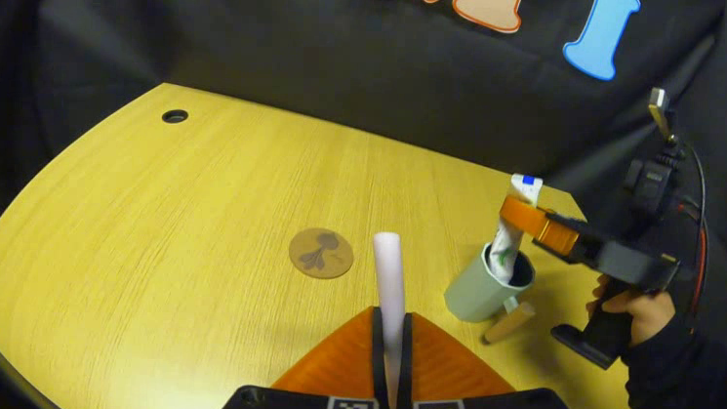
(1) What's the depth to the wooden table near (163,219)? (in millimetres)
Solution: 356
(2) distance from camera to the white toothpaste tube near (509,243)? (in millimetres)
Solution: 312
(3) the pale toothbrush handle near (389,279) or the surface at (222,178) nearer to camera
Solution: pale toothbrush handle near (389,279)
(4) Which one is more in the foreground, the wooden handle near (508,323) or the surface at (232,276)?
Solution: wooden handle near (508,323)
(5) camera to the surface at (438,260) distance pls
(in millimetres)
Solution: 433
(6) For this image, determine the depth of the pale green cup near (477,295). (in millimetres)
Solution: 317
